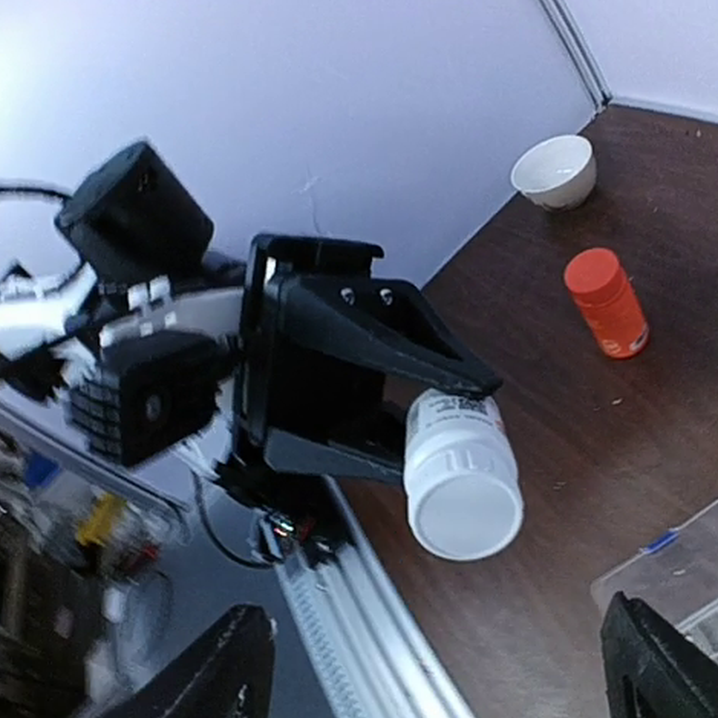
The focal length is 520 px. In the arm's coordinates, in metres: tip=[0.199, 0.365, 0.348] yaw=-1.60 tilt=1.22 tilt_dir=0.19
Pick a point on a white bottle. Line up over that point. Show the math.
White bottle: at (460, 463)
Where the gripper would land: (664, 690)
Offset right in the picture ~ 0.002 m
Offset up in the picture ~ 0.045 m
Picture right, in the arm's axes = (cos(yaw), sin(yaw)) = (cos(-1.60), sin(-1.60)) = (-0.029, -1.000)
Picture up, in the arm's axes = (-sin(yaw), cos(yaw)) = (1.000, -0.029)
Move = offset right * picture right + offset up * picture up = 0.002 * (-0.029, -1.000) + 0.045 * (1.000, -0.029) = (0.045, -0.003) m
Target = tip + move = (0.199, 0.365) + (0.045, -0.003) = (0.244, 0.362) m
Length of the move = sqrt(0.045**2 + (-0.003)**2) = 0.045 m
Lined up before the move (within 0.02 m)? 0.045 >= 0.02, so no
